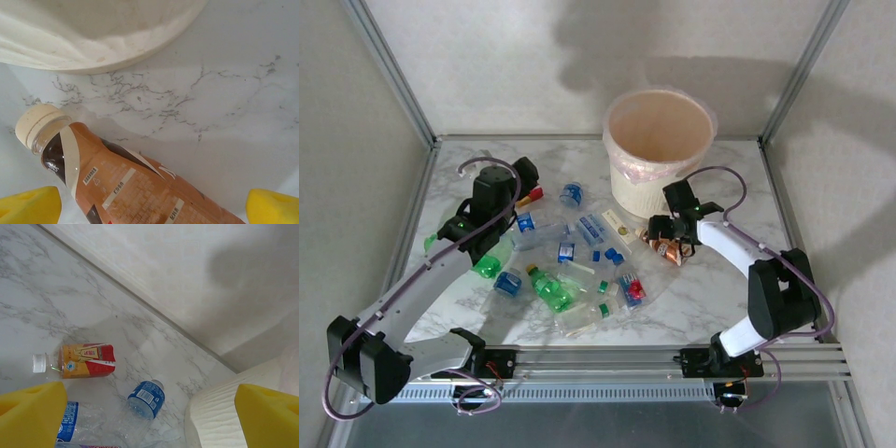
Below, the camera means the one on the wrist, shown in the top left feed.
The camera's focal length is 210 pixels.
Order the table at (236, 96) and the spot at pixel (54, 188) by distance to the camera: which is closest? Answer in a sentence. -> From the camera's viewpoint, the closer of the table at (236, 96) and the spot at pixel (54, 188) is the spot at pixel (54, 188).
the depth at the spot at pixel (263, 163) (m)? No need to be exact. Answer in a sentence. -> The distance between the lens and the spot at pixel (263, 163) is 0.15 m.
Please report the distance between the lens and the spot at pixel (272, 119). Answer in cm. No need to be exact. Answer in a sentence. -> The z-distance from the camera to the spot at pixel (272, 119) is 15 cm.
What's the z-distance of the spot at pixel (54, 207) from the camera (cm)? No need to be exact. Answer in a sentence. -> Measured from the camera, the spot at pixel (54, 207) is 9 cm away.
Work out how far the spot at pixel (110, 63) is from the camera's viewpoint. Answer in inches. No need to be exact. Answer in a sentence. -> The spot at pixel (110, 63) appears at a camera distance of 6 in.
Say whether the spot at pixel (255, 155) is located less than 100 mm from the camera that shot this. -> no
